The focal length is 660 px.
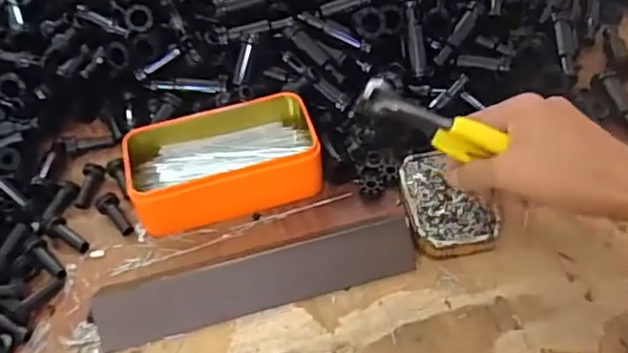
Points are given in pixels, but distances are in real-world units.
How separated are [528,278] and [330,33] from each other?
259 millimetres

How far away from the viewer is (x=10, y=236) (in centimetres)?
48.0

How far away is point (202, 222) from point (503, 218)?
0.731 feet

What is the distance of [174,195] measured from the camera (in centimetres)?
48.5

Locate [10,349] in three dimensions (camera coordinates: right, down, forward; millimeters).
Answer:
(-204, 116, 441)

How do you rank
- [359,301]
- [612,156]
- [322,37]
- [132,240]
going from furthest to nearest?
[322,37]
[132,240]
[359,301]
[612,156]

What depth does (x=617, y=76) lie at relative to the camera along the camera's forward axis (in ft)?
1.826

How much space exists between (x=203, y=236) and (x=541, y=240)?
246 millimetres

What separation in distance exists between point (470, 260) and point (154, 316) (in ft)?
0.728

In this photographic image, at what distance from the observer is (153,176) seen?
0.533m

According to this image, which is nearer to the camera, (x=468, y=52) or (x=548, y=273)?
(x=548, y=273)

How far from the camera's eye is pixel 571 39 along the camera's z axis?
0.570 meters

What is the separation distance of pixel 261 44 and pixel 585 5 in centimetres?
31.3

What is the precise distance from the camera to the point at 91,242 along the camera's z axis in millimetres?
495

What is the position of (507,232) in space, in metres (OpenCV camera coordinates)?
(0.140, 0.040, 0.475)

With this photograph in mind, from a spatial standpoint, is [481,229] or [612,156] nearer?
[612,156]

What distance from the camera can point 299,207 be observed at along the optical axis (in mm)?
508

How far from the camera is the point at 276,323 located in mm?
443

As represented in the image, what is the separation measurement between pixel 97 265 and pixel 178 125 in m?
0.125

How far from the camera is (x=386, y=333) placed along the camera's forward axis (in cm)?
43.2

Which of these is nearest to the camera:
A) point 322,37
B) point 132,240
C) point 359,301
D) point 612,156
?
point 612,156

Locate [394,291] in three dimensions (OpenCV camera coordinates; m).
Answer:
(0.055, 0.079, 0.451)

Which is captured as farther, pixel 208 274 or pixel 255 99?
pixel 255 99
